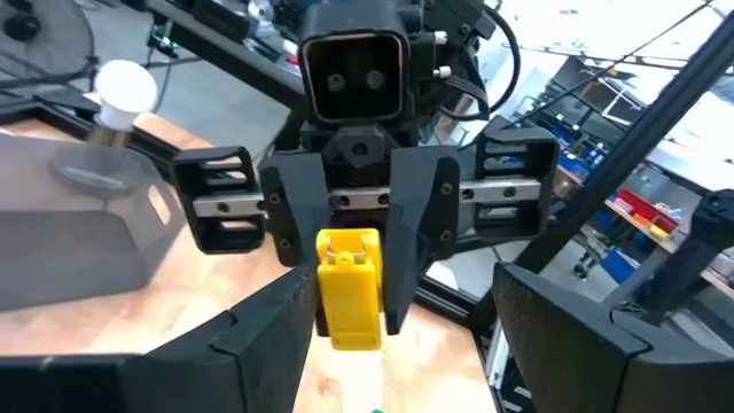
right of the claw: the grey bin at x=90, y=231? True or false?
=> False.
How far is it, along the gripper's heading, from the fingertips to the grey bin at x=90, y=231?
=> Approximately 0.257 m.
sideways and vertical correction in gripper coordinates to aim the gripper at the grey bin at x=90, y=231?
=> Left 0.305 m, down 0.097 m.
